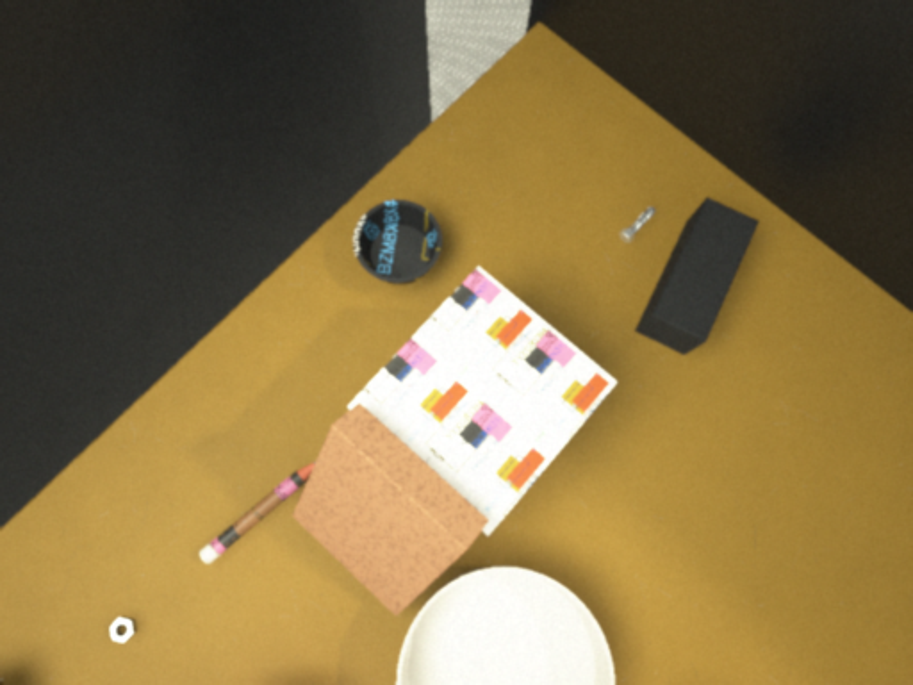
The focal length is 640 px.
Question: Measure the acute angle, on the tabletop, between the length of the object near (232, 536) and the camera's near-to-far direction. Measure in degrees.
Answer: 47

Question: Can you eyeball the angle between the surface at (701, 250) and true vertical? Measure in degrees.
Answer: 90

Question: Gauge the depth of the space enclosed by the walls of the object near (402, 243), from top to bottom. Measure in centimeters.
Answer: 2

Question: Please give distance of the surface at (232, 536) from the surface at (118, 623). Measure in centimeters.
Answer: 9

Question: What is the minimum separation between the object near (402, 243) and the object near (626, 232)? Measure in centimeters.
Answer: 13

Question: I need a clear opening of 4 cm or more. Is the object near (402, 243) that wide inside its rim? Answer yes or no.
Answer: yes

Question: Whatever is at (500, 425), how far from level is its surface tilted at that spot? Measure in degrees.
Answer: 0

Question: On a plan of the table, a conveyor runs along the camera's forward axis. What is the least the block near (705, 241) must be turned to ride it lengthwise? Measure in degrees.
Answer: 26

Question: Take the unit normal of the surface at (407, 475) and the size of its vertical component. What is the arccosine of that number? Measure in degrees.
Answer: 32

